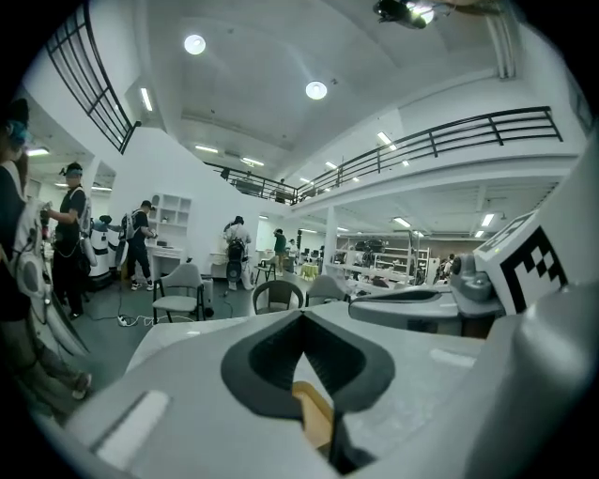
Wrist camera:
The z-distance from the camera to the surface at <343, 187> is 3.28 metres.
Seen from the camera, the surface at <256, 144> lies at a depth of 5.67 metres.
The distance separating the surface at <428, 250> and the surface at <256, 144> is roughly 9.05 metres.
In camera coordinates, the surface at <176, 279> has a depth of 1.20 metres.
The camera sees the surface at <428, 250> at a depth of 4.96 metres.
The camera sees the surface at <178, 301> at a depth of 1.05 metres.
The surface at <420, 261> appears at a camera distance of 5.26 metres.
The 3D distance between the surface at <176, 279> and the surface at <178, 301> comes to 0.26 metres.
